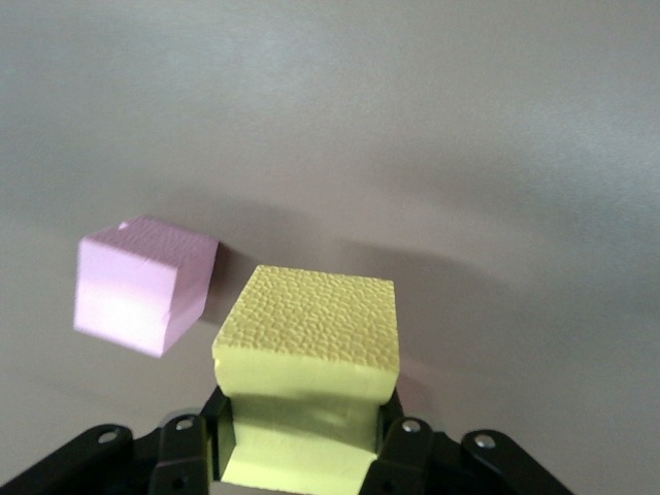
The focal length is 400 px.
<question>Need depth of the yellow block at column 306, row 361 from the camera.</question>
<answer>4.7 in</answer>
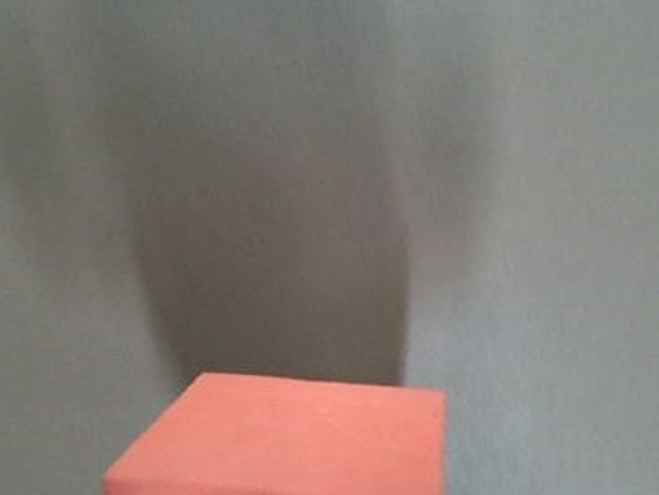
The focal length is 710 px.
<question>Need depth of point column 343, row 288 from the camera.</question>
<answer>8.3 in</answer>
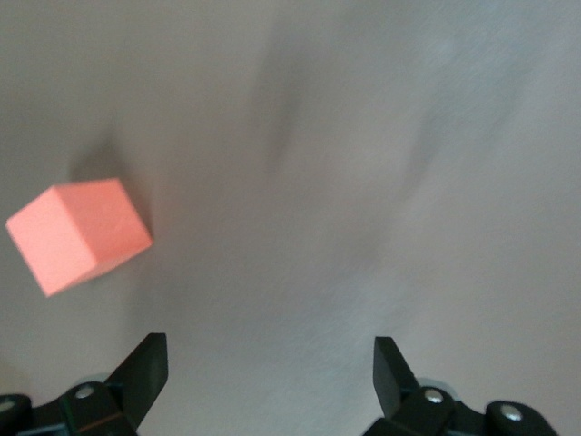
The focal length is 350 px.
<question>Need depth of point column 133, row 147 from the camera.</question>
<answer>11.1 in</answer>
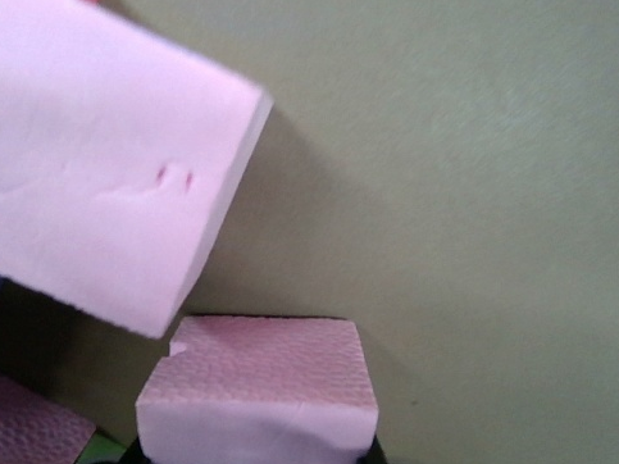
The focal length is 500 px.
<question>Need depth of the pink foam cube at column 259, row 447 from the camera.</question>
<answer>4.6 in</answer>
